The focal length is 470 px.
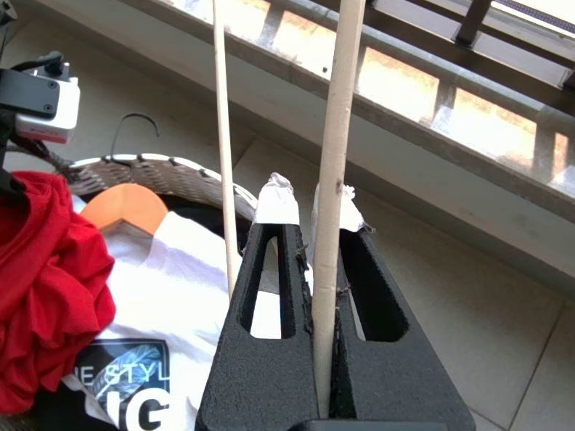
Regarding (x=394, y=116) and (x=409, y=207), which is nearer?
(x=394, y=116)

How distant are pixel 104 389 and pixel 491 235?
1.870ft

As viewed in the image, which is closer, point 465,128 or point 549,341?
point 465,128

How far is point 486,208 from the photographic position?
26.00 inches

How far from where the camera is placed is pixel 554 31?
545 millimetres

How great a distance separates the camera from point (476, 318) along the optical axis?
2.483ft

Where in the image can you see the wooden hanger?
[125,208]

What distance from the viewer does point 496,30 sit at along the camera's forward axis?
0.546 metres

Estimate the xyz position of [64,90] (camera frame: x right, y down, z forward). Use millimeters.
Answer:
(-160, -90, 333)

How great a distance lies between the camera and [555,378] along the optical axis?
72.1 centimetres

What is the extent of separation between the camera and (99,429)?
43.5 cm

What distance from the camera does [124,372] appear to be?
421 mm

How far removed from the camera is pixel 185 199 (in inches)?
22.19

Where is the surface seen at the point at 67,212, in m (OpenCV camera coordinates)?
(-0.206, -0.003, 0.436)

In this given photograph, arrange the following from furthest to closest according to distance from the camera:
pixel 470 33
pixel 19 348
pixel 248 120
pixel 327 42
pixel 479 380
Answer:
1. pixel 248 120
2. pixel 479 380
3. pixel 327 42
4. pixel 470 33
5. pixel 19 348

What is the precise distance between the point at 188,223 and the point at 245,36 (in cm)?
28.9

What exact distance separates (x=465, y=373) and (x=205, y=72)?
62.3cm

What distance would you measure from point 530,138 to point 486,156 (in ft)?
0.183
